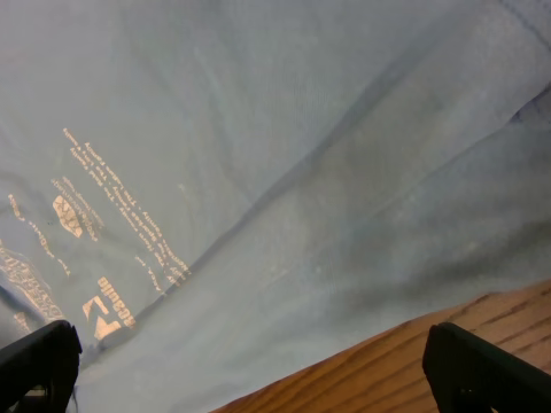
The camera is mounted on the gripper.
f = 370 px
Relative to the end effector, the cloth seen at <230, 179> falls on the left.
The gripper's remaining advance to be level with the cloth seen at <230, 179> is 13.8 centimeters.
